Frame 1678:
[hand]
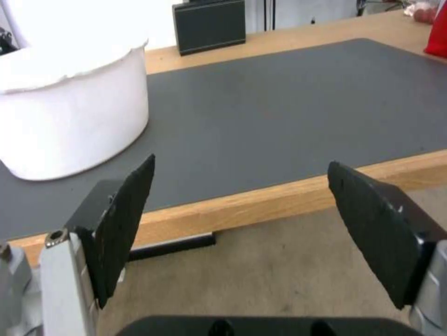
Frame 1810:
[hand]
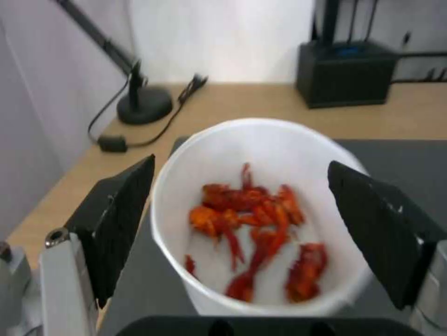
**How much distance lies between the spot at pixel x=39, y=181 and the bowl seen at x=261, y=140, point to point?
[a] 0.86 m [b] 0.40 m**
[a]

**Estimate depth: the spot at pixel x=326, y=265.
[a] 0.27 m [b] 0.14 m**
[a]

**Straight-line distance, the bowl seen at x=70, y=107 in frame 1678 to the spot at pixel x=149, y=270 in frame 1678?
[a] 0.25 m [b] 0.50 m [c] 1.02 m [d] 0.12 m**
[c]

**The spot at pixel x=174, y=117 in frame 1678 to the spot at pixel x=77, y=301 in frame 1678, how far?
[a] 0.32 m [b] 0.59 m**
[a]

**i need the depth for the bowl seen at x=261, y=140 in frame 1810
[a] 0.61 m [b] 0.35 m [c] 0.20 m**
[b]

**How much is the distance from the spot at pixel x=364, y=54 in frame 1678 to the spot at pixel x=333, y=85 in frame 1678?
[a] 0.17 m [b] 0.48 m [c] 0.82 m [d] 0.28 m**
[a]

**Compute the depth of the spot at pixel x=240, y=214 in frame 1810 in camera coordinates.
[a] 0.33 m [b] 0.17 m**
[a]

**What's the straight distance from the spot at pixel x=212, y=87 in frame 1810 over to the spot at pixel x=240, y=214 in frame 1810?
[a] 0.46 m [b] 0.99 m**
[a]

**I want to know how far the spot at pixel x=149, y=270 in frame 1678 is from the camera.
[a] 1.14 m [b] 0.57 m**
[a]

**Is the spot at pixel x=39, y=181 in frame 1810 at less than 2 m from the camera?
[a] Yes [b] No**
[a]

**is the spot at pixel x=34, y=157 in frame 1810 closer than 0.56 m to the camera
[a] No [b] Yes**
[a]

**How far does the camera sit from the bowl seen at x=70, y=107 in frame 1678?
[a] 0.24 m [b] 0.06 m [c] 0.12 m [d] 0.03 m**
[a]

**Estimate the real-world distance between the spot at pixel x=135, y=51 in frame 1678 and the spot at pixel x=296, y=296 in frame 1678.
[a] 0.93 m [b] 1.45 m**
[a]

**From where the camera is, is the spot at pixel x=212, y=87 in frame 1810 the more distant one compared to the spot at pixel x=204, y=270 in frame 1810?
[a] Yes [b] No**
[a]

